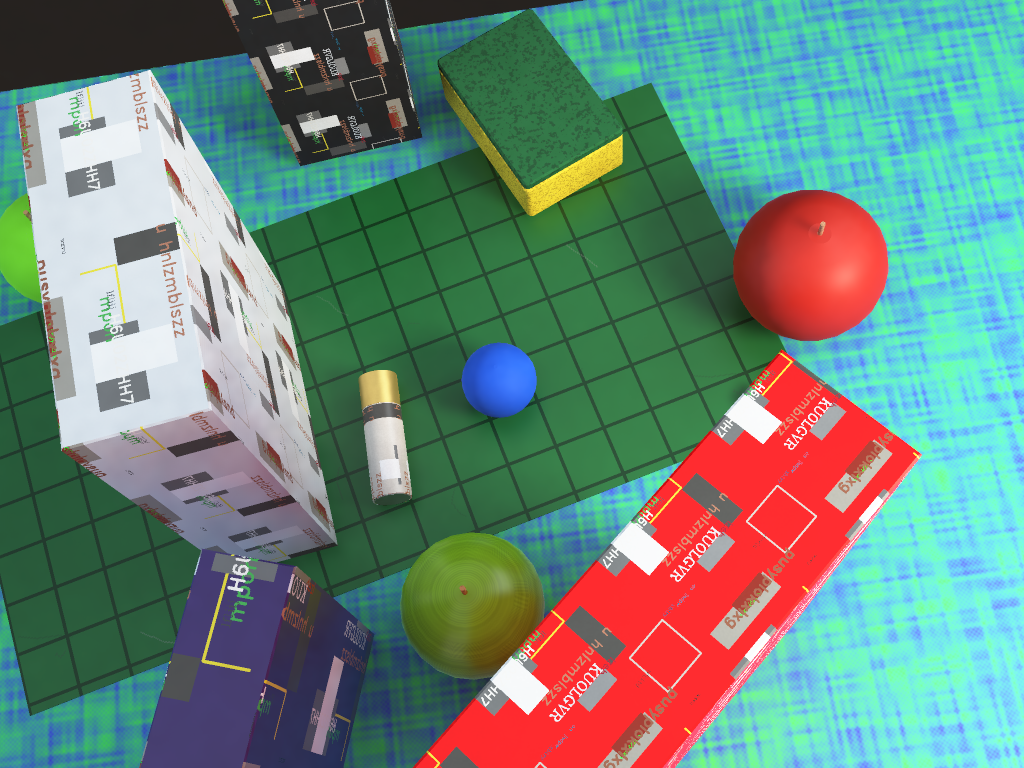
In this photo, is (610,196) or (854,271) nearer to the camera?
(854,271)

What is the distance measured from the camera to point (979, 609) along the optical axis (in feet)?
2.050

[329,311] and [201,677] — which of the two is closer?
[201,677]

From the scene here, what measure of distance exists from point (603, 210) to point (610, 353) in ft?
0.290

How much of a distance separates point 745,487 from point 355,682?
31.4 cm

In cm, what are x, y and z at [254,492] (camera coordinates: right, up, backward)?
(-11.3, -4.8, -55.2)

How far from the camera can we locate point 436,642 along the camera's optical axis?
0.585m

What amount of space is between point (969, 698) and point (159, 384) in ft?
1.352

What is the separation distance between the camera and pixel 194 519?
0.565 m

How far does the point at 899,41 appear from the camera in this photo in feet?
2.436

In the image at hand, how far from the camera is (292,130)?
0.710 meters

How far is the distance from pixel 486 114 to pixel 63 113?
0.260 meters

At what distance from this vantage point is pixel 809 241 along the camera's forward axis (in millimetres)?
622

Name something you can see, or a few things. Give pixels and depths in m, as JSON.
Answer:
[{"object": "ball", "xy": [499, 380], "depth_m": 0.646}, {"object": "sponge", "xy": [531, 111], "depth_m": 0.701}]

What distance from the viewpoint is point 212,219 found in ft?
1.836

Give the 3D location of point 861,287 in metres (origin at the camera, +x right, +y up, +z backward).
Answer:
(0.174, 0.048, -0.625)

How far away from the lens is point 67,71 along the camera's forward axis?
4.013 ft

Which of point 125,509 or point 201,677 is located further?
point 125,509
